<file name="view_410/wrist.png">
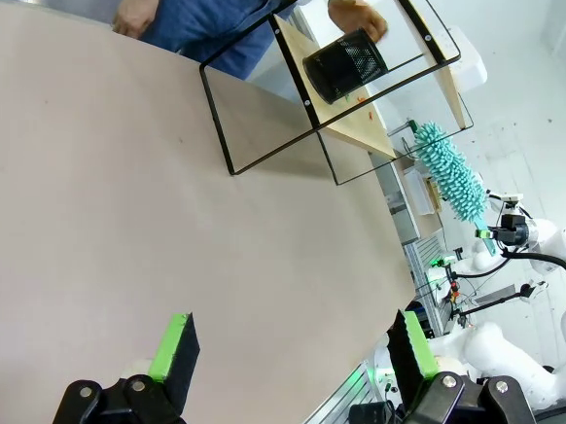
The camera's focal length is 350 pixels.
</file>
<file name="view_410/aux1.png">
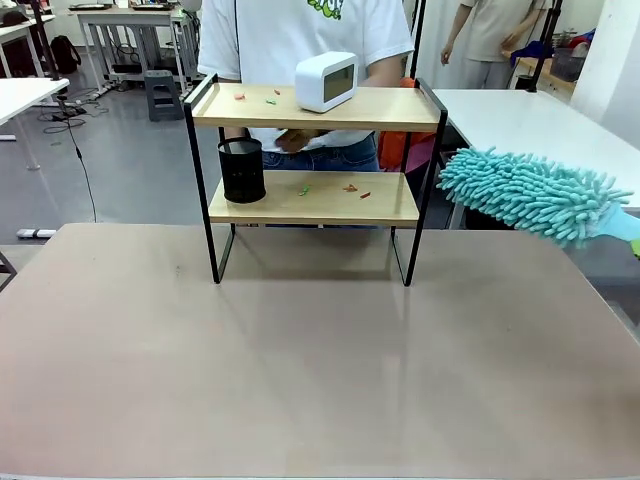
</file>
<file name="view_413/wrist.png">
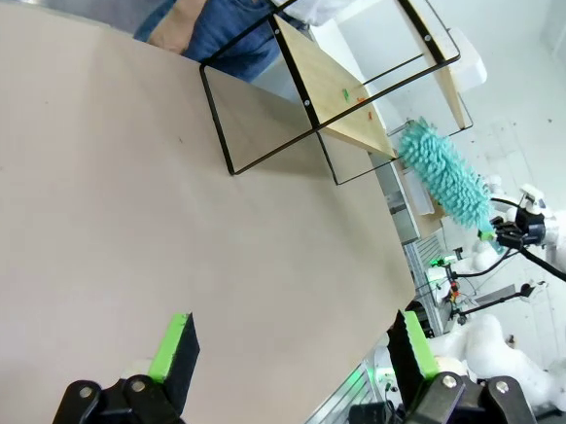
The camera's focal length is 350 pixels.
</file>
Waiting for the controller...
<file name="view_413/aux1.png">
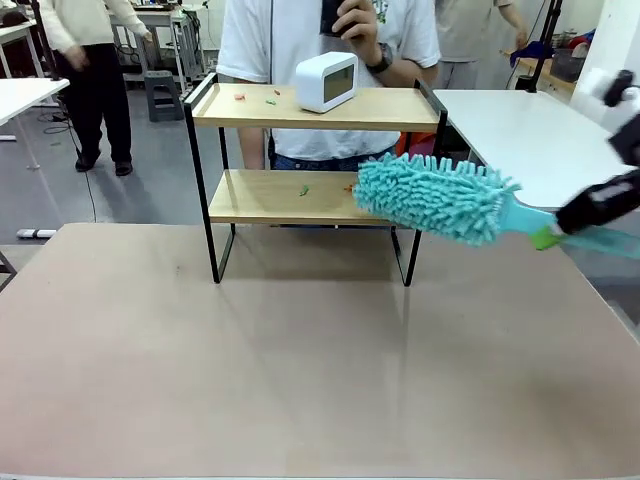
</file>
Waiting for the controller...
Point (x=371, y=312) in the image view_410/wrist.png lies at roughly 82.3 cm from the camera.
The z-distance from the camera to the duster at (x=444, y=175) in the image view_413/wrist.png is 60.5 cm.
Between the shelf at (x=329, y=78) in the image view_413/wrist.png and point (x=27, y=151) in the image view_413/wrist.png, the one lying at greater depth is the shelf at (x=329, y=78) in the image view_413/wrist.png.
